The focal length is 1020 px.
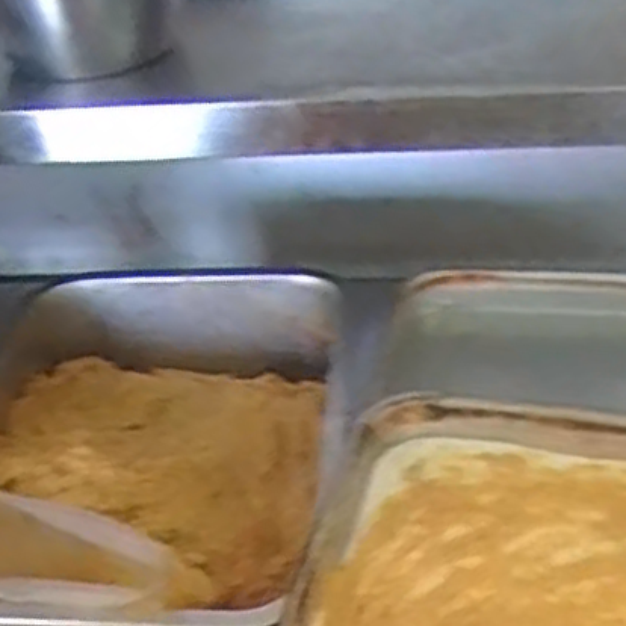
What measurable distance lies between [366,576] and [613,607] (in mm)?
112

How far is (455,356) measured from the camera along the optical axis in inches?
28.46

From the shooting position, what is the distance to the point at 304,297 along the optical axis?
2.699 feet

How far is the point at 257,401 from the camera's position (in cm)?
77.6

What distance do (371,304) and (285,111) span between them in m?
0.151

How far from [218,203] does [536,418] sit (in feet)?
1.843

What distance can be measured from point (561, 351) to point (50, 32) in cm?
44.9

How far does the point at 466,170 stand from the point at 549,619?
64.8 centimetres

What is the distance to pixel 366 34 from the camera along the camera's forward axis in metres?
0.850

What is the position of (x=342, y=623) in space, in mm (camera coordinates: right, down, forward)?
(13, 142, 469)

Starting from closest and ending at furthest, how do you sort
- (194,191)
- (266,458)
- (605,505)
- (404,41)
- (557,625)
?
1. (557,625)
2. (605,505)
3. (266,458)
4. (404,41)
5. (194,191)

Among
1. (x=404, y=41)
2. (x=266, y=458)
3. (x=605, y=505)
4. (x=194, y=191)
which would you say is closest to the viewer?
(x=605, y=505)

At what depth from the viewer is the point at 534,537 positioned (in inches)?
20.18

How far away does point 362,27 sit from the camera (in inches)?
33.87

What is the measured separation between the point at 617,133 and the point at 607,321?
0.436 feet

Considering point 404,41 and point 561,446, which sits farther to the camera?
point 404,41

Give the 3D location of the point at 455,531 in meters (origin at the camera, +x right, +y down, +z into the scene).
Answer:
(0.071, 0.109, 0.516)

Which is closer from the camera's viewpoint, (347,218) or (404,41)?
(404,41)

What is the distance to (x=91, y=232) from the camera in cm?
108.9

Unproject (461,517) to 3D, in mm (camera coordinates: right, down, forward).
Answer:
(75, 103, 523)

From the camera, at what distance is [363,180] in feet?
3.431

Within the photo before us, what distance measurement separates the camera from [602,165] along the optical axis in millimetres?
1059
